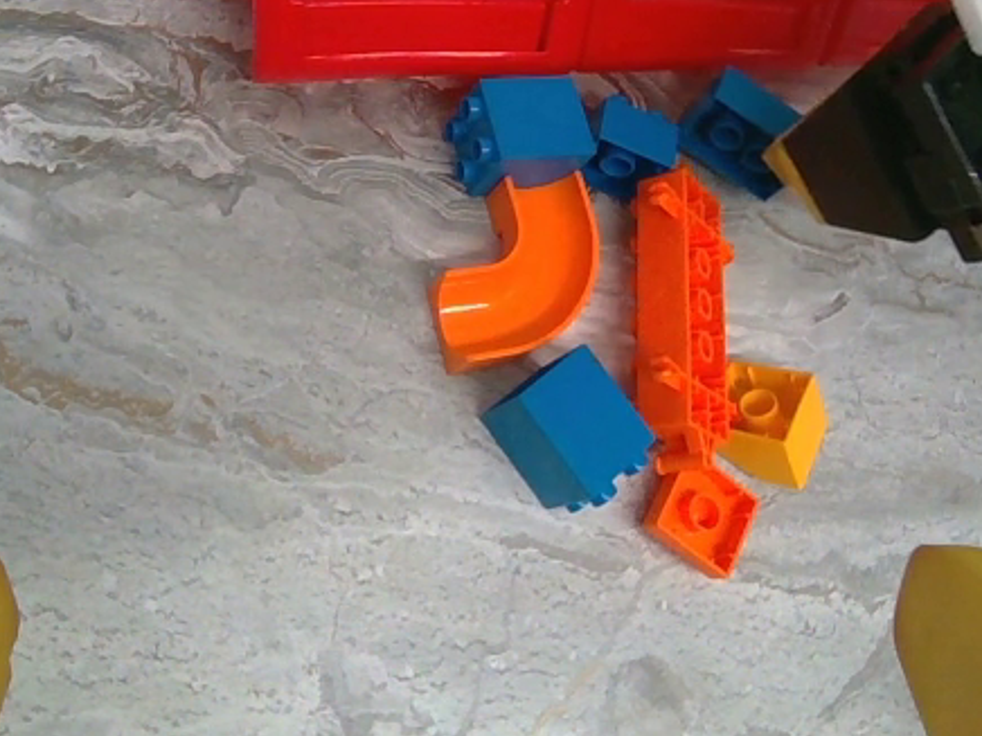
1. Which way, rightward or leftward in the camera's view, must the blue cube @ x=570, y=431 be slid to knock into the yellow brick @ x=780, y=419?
Rightward
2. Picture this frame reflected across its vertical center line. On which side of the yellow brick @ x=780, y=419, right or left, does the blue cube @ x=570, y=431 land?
Right
